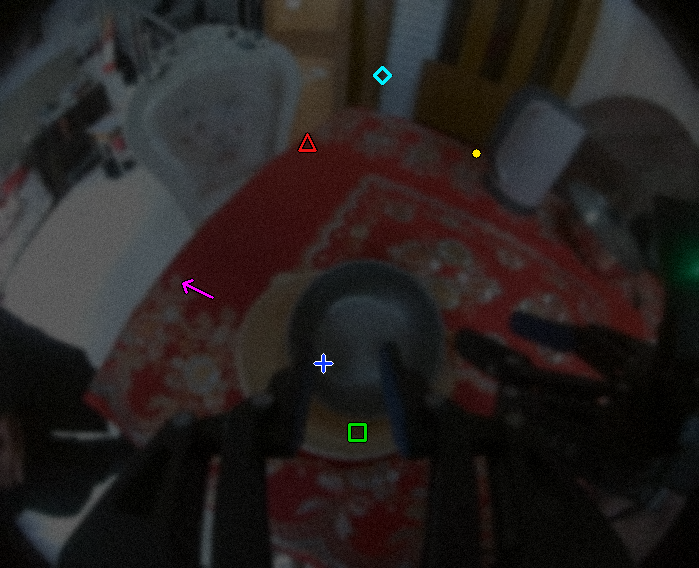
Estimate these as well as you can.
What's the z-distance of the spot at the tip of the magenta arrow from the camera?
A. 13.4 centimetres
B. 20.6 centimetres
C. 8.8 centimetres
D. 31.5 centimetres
D
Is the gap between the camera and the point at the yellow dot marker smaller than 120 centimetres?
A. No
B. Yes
B
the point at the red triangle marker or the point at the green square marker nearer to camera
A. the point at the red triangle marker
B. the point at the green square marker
B
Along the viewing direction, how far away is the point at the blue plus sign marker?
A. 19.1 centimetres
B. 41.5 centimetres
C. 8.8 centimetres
A
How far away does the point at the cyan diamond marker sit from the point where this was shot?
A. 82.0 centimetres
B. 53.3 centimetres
A
